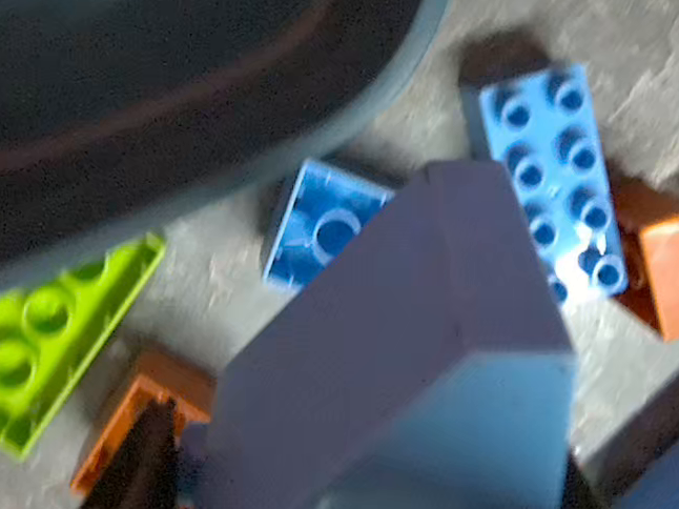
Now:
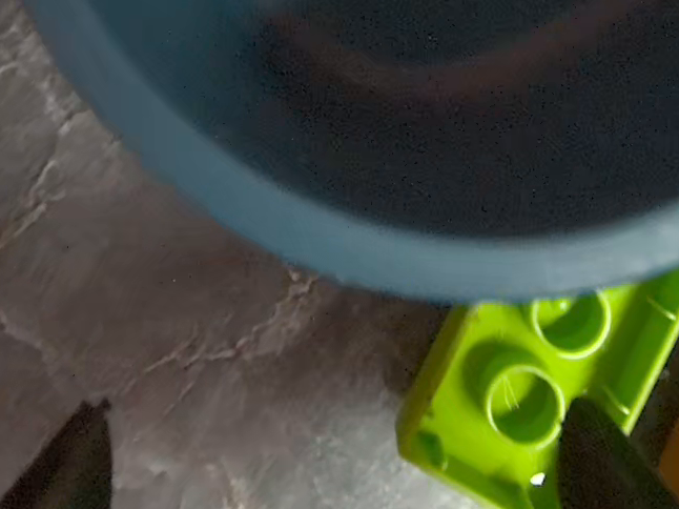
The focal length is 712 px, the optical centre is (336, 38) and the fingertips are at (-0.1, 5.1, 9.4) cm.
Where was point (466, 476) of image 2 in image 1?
out of view
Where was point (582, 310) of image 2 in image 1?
[55, 308]
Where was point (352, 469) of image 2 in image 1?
out of view
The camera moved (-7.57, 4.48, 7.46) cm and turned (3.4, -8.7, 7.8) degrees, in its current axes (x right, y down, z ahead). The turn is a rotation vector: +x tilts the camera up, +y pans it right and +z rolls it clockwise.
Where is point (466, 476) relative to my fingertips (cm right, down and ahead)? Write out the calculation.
Same point in image 1: out of view, so can't triangulate
Depth: about 11.7 cm
Right of the camera: about 2.1 cm
Down from the camera: about 6.7 cm
From the fingertips = (right, down, depth) - fingertips = (2.1, 6.7, 11.7) - (-0.1, 5.1, 9.4) = (2.2, 1.6, 2.3) cm
Between the fingers? no
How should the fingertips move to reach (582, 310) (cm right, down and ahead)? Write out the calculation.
Same point in image 1: (55, 308)
Lens distortion: small
Without the rotation = (55, 308) rotated by (-3.4, 8.7, -7.8) degrees = (209, 373)
Parallax in x = 209 - 582 = -373 px
Pixels from centre = 209 - 336 = -127 px
Depth = (focal length * move right - pixels from centre * move ahead) / parallax = (712 * (-7.57) - (-127) * 7.46) / (-373) = (-5389.84 - (-947.42)) / (-373) = -4442.42 / (-373) = 11.9 cm
Right of the camera: about 4.1 cm
Down from the camera: about 4.3 cm
From the fingertips = (right, down, depth) - fingertips = (4.1, 4.3, 11.9) - (-0.1, 5.1, 9.4) = (4.2, -0.8, 2.5) cm
Between the fingers? no
